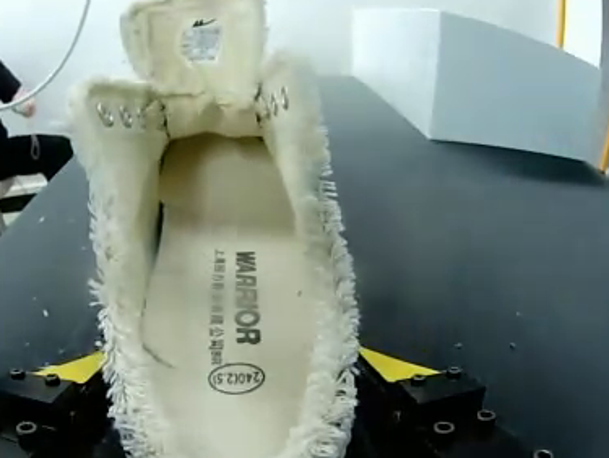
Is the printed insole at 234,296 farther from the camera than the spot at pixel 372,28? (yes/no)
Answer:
no
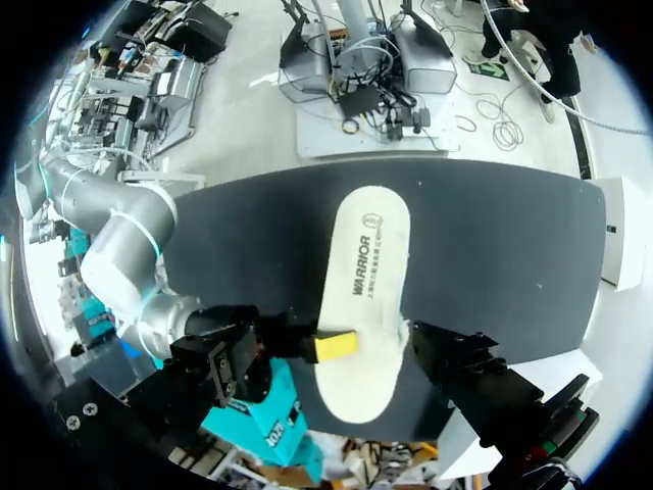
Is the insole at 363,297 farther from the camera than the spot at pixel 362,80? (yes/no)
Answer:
no
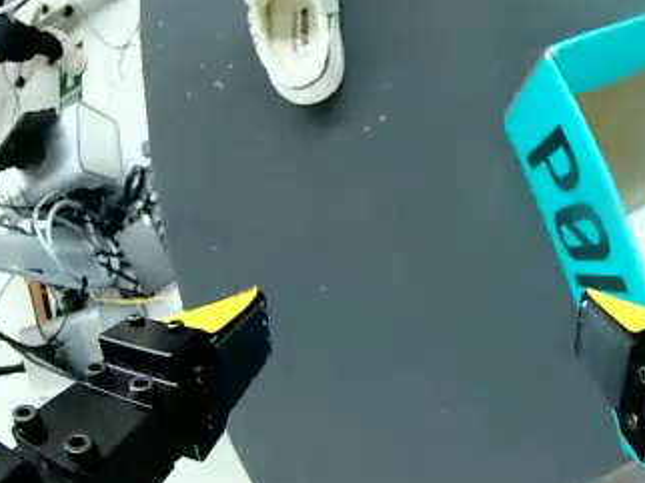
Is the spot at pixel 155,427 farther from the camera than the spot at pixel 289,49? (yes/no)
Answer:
no
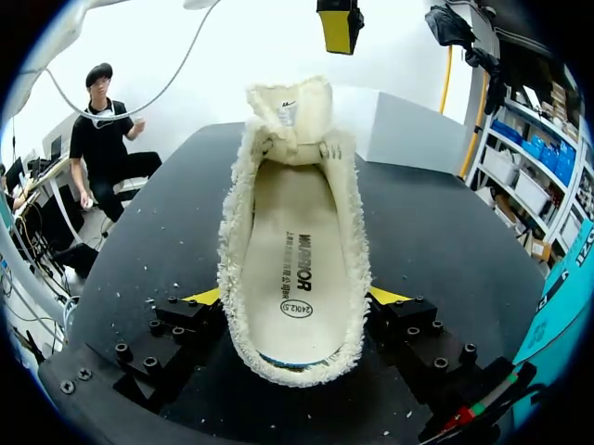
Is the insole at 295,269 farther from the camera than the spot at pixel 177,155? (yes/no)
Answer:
no
